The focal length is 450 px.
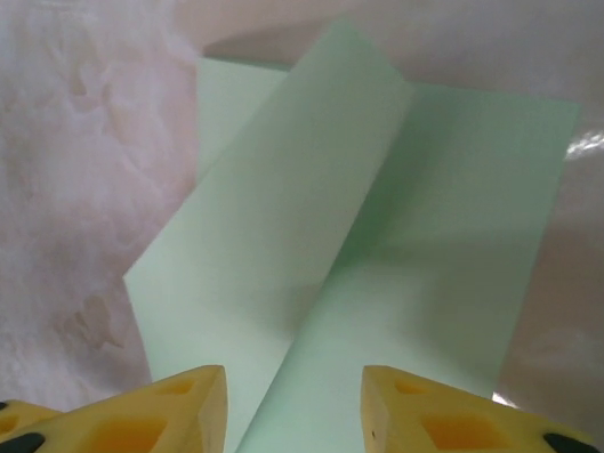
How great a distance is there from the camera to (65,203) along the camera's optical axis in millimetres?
202

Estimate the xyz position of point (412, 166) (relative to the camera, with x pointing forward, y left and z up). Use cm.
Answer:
(9.4, -2.3, 1.3)

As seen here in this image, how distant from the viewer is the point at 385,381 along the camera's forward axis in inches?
3.20

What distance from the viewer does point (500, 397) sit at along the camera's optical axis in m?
0.094

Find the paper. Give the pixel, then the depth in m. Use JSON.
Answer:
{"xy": [383, 236], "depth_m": 0.103}

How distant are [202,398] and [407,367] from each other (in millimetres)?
53

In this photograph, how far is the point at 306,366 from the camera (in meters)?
0.128

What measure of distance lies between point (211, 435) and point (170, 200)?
8.8cm

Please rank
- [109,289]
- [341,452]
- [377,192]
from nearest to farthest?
[377,192], [341,452], [109,289]

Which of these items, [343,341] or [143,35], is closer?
[343,341]

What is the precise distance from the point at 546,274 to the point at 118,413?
78mm

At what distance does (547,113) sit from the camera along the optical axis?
3.03 inches

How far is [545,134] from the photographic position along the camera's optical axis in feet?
0.255

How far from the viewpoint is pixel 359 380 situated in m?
0.117

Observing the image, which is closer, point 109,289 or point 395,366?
point 395,366

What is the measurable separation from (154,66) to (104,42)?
0.030m

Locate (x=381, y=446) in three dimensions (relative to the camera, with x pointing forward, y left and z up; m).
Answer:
(0.075, -0.013, -0.037)

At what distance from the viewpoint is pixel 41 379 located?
0.931 feet
